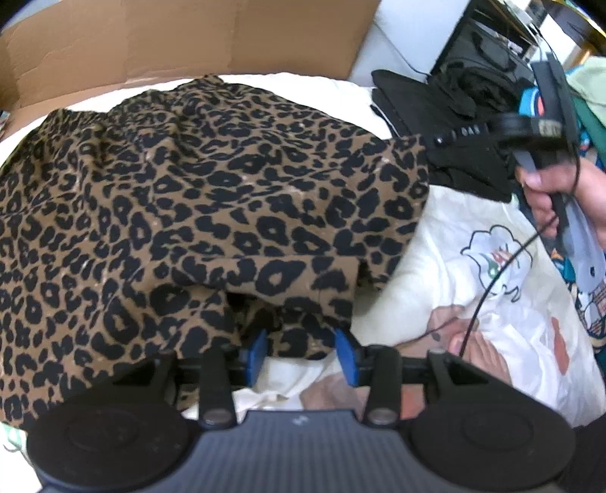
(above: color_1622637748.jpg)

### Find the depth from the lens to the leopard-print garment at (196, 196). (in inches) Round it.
Depth: 8 inches.

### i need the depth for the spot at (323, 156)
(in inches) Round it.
The spot at (323, 156) sits about 11 inches away.

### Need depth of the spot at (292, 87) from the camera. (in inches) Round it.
It's roughly 15 inches from the lens.

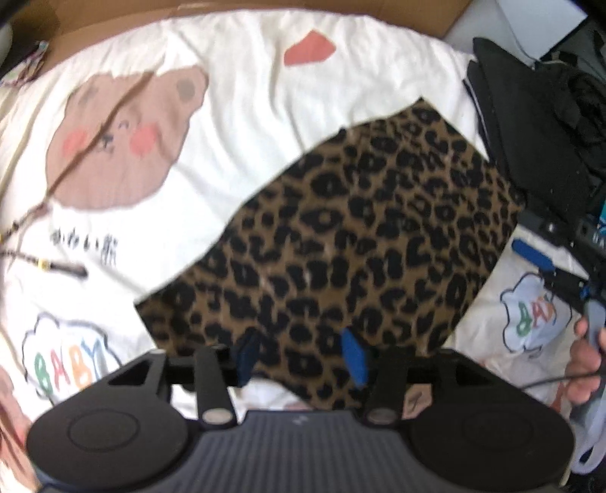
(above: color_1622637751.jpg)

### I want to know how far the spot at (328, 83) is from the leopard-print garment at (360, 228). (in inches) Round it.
About 7 inches, straight-line.

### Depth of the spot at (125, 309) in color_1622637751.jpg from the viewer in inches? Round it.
Roughly 9 inches.

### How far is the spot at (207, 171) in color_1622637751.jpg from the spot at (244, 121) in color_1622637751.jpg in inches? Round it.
Approximately 3 inches.

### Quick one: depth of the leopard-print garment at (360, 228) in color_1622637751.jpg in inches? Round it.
Maybe 10 inches.

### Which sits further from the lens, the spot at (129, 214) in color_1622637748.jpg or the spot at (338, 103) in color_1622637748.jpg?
the spot at (338, 103) in color_1622637748.jpg

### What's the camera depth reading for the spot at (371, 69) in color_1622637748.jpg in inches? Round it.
Its depth is about 18 inches.

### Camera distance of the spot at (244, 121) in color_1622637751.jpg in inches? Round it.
11 inches.

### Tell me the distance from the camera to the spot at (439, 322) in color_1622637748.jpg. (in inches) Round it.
Roughly 10 inches.

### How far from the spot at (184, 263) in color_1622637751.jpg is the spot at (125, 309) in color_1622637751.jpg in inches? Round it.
About 3 inches apart.

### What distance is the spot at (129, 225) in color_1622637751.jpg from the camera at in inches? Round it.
10 inches, roughly.

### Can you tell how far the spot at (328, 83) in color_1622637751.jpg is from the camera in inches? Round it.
I'd estimate 11 inches.

